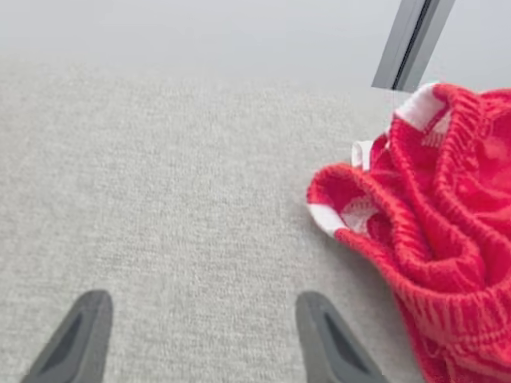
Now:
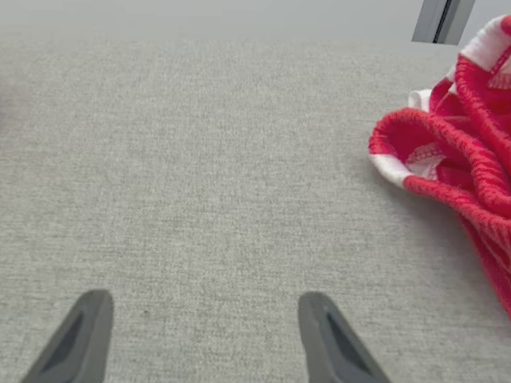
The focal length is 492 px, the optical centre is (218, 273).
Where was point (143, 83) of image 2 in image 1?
[99, 114]
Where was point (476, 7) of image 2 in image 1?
[436, 50]
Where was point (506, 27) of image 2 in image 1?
[437, 94]
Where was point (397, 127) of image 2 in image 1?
[333, 180]
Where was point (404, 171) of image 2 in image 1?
[337, 223]
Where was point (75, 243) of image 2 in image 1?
[12, 277]
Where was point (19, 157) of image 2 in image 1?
out of view
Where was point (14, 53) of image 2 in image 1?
out of view
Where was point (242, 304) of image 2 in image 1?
[170, 347]
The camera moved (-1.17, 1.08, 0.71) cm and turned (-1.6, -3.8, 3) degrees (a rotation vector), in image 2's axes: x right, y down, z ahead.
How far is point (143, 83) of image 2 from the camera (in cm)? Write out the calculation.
In image 1: (99, 114)
Lens distortion: small
Without the rotation = (99, 114) rotated by (1.6, 3.8, -3) degrees = (124, 107)
Shift in y = 107 - 83 = 24 px
Pixels from centre = 107 - 273 = -166 px
Depth = (focal length · move down - pixels from centre · move ahead) / shift = (492 · 1.08 - (-166) · 0.71) / 24 = (531.36 - (-117.86)) / 24 = 649.22 / 24 = 27.1 cm
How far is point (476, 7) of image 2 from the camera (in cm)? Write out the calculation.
In image 1: (436, 50)
Lens distortion: too large to triangulate
Depth ≈ 61.1 cm
